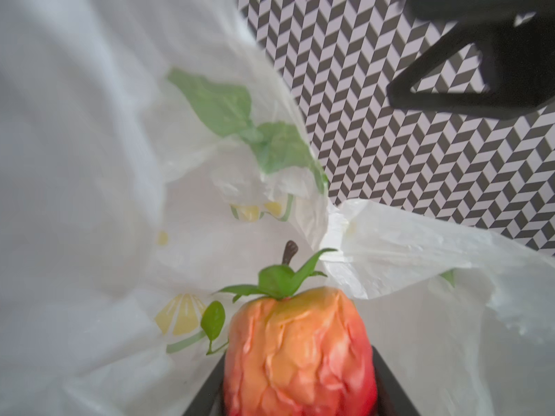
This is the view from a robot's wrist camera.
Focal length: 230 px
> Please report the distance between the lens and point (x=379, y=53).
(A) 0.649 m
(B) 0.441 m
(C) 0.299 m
B
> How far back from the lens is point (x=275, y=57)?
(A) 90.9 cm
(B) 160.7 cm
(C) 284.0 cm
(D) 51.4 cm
D
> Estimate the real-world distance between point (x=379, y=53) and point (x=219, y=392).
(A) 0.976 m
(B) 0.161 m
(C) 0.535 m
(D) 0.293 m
C
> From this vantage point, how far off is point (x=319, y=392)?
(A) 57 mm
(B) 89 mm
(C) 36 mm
A
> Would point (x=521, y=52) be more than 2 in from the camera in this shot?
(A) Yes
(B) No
A
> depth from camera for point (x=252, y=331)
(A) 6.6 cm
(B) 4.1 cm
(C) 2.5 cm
A
